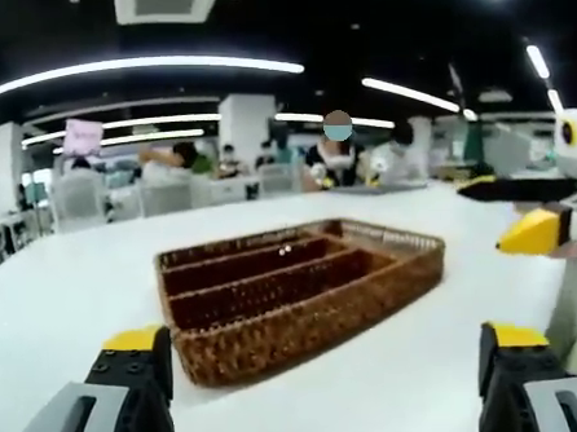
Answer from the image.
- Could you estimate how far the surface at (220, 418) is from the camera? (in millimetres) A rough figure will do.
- 149 mm
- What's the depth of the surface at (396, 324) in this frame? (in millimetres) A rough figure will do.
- 247 mm
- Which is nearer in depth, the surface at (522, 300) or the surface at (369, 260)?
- the surface at (522, 300)
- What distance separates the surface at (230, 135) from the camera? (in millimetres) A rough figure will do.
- 3847 mm
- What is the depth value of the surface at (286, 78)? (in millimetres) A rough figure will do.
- 3978 mm
